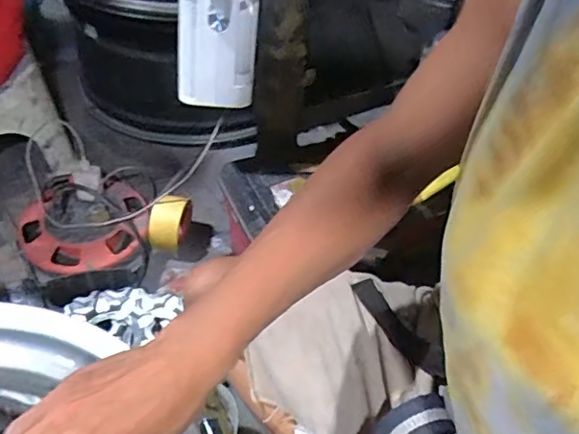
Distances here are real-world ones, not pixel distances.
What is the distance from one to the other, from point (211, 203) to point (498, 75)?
76.7 centimetres

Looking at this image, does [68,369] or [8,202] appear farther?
[8,202]

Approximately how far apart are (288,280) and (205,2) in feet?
1.314

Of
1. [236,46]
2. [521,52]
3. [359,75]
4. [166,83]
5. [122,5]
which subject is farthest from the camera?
[359,75]

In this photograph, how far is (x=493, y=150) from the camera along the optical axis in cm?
30.8

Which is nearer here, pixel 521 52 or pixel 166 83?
pixel 521 52

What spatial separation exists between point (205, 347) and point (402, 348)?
0.796 ft

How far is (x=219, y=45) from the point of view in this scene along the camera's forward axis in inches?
26.84

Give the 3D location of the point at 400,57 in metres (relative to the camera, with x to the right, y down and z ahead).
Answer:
(0.284, -0.407, 1.385)

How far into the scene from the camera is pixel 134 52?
3.374ft

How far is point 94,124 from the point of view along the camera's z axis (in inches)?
44.92

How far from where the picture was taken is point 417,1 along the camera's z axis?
4.261ft

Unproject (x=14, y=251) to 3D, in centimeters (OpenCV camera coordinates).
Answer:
(-44.2, 5.5, 87.5)

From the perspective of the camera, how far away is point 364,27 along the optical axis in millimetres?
1301

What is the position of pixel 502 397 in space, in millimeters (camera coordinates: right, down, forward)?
(115, 97, 293)

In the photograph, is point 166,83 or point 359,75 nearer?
point 166,83

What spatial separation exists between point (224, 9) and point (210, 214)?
436 mm

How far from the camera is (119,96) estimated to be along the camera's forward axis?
45.91 inches

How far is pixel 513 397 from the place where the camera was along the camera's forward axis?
28.6 cm

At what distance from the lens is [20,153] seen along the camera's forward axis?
0.989 m

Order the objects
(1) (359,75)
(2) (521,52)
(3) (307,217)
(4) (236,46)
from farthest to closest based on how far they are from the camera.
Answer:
1. (1) (359,75)
2. (4) (236,46)
3. (3) (307,217)
4. (2) (521,52)

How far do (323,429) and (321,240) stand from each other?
0.220 m

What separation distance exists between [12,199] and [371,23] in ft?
2.884
